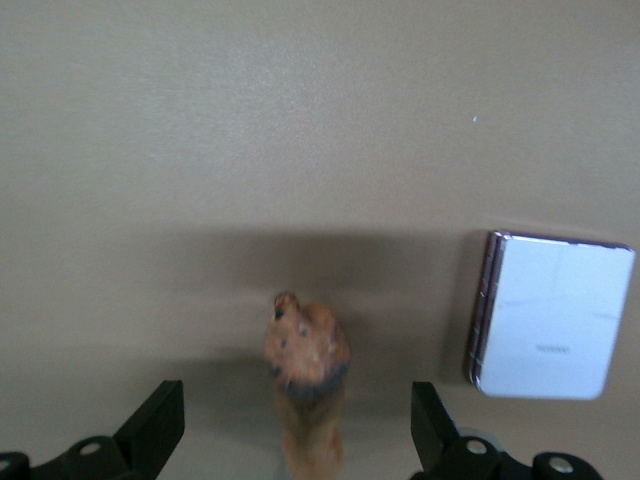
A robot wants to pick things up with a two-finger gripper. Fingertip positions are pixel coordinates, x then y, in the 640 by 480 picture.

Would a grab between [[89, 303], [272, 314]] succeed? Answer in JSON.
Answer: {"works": false, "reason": "finger_hits_object"}

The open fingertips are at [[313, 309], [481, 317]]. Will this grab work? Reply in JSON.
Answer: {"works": false, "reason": "finger_hits_object"}

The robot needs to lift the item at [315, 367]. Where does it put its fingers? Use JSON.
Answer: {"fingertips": [[243, 339], [368, 327]]}

